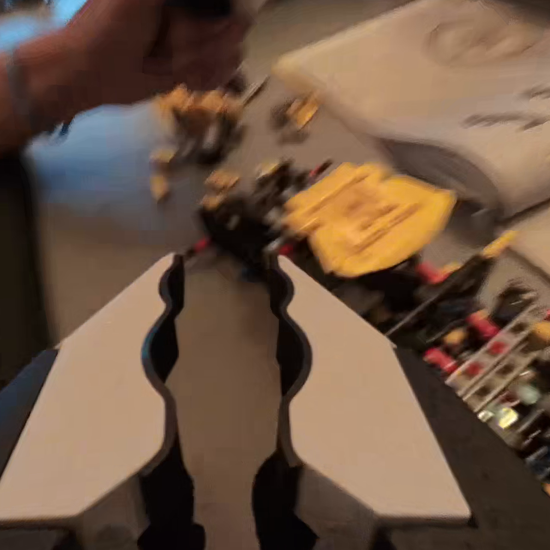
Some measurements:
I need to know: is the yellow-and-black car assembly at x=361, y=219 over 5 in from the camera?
yes
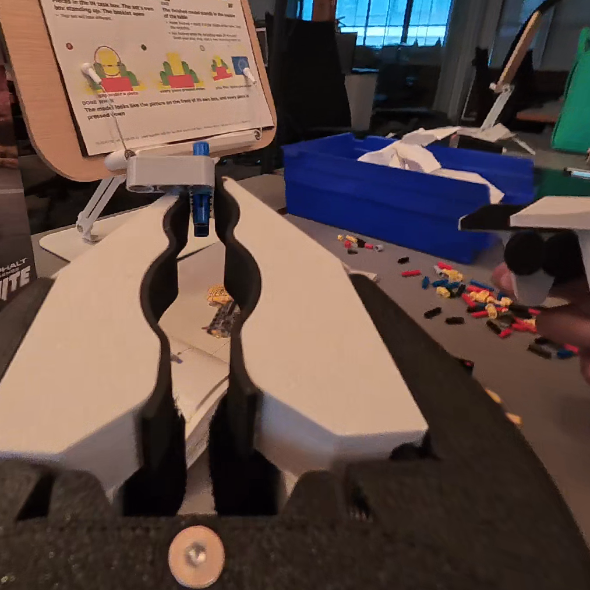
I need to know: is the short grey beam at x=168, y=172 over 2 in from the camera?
yes
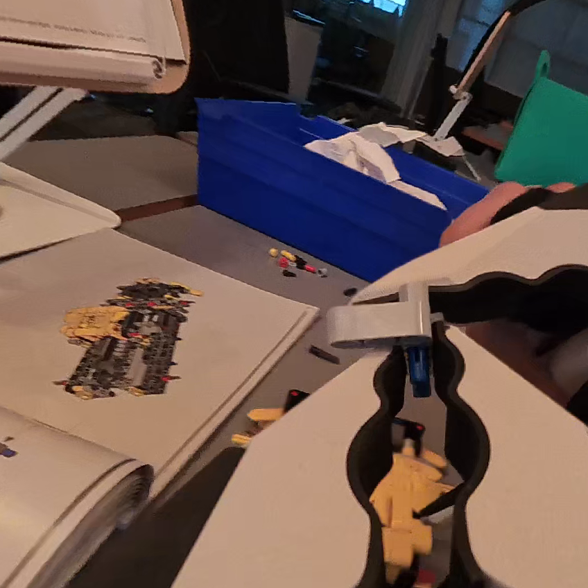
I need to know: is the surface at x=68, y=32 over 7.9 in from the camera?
yes
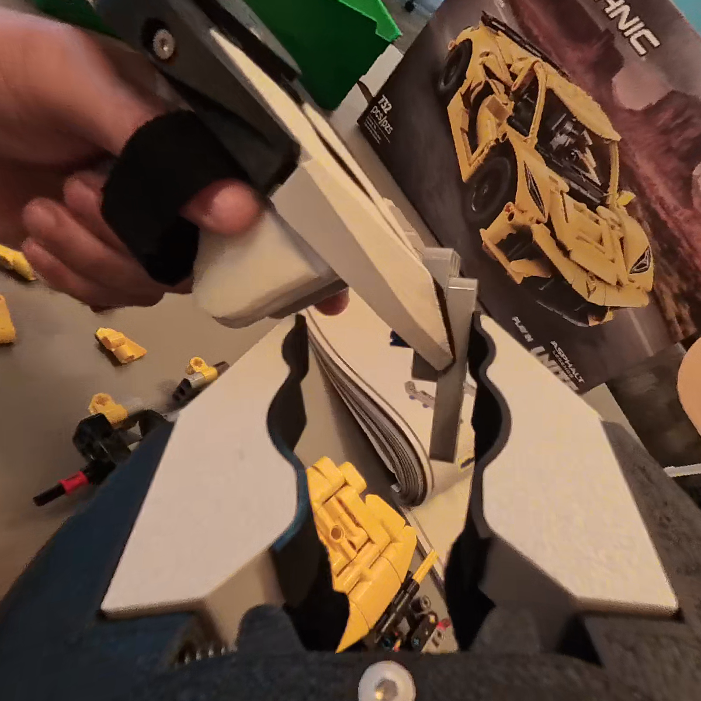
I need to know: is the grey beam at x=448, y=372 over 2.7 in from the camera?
yes
